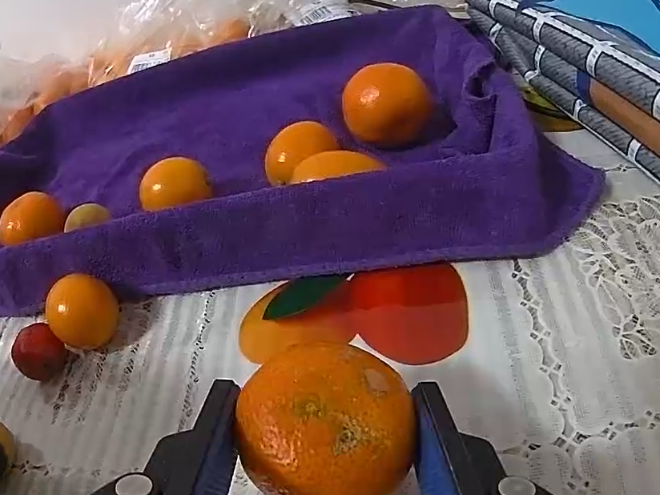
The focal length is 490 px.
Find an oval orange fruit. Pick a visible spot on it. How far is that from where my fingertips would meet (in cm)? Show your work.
Where the fingertips would meet: pixel (330, 406), depth ≈ 12.9 cm
Oval orange fruit: pixel (326, 427), depth ≈ 9.7 cm
Ahead = object depth − fingertip depth = 9.7 − 12.9 = -3.2 cm
Right of the fingertips ≈ -0.1 cm
Down from the fingertips ≈ -0.5 cm
Distance = √(ahead² + right² + down²) = √((-3.2)² + (-0.1)² + (-0.5)²) = 3.2 cm
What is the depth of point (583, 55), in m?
0.193
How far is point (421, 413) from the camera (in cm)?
10.6
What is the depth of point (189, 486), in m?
0.078
